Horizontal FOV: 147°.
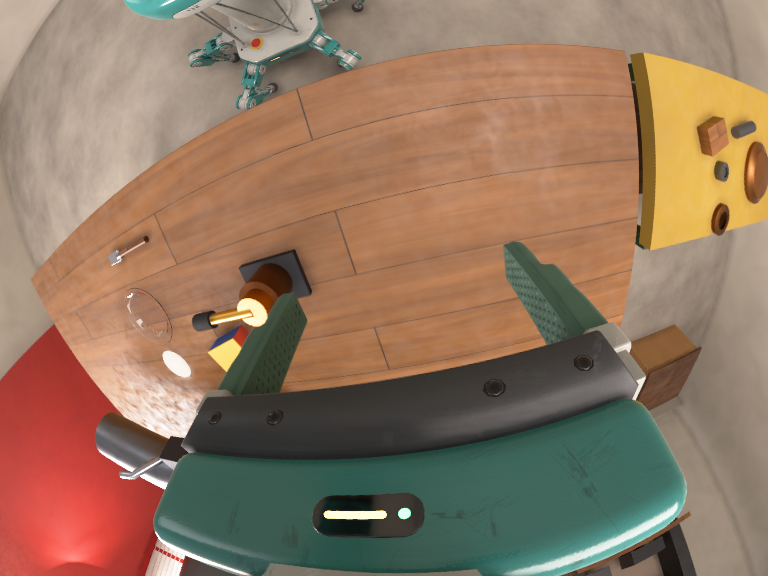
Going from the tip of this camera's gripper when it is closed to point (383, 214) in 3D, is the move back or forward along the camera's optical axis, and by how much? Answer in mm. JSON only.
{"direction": "forward", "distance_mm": 317}

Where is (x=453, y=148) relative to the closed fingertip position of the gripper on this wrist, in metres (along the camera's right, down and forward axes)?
(0.098, -0.211, 0.259)

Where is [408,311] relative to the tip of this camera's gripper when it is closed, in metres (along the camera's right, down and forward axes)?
(0.038, 0.046, 0.408)

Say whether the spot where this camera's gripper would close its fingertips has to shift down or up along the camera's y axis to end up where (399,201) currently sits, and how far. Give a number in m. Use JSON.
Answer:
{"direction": "up", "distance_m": 0.135}

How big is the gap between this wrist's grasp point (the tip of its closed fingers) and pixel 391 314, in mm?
416

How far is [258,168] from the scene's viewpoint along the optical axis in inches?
17.05

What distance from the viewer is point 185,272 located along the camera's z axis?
1.753 ft

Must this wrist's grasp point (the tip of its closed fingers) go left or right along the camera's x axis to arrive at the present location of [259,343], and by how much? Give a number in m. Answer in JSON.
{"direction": "left", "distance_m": 0.061}

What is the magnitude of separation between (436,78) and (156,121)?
1.49 meters

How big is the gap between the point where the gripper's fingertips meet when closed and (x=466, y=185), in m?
0.35

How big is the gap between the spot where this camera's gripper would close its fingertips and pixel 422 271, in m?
0.37

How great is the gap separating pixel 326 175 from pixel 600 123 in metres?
0.48

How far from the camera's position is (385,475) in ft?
0.15

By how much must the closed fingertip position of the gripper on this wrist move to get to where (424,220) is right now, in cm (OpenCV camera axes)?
(5.8, -10.8, 31.9)

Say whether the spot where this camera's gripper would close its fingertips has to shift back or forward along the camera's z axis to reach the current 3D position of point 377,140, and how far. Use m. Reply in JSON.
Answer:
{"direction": "forward", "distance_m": 0.258}

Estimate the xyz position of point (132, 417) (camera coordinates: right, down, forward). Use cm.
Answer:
(-112.9, 58.1, 91.2)

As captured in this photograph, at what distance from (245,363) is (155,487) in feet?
13.16

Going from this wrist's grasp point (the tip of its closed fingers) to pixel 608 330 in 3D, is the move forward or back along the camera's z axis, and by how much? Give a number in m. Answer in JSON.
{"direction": "back", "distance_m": 0.083}

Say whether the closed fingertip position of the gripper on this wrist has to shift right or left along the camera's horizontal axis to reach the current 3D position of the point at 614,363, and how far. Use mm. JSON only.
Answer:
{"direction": "right", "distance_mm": 41}

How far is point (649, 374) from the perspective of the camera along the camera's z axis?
1325mm
